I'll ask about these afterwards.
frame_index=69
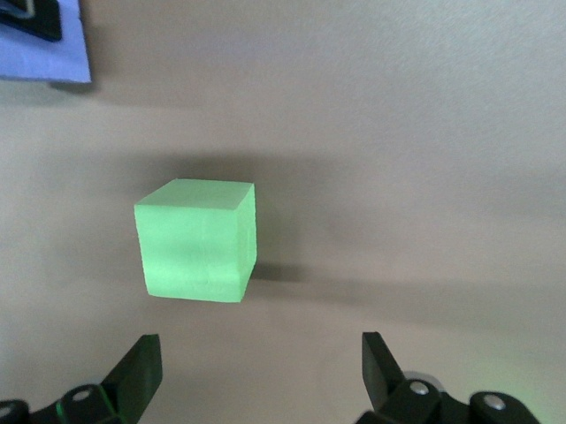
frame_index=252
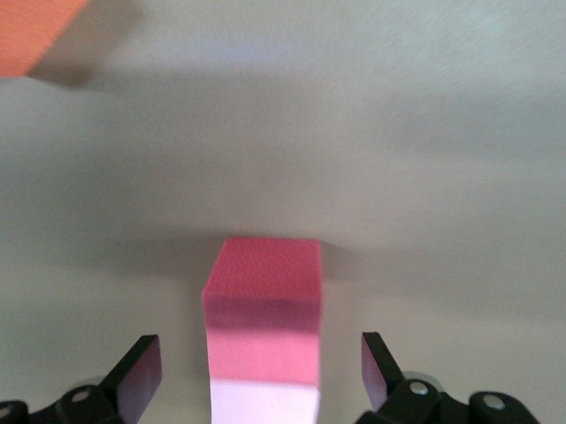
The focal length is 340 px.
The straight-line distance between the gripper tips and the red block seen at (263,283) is 2.6 cm.
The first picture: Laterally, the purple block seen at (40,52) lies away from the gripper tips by 12.2 cm left.
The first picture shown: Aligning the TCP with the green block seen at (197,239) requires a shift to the left.
